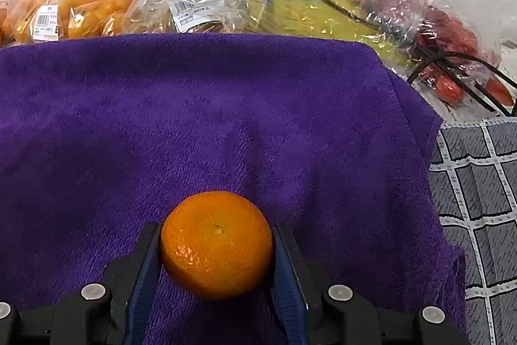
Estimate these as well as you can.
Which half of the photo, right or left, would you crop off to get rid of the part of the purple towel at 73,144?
left
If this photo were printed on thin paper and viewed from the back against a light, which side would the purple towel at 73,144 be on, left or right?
right
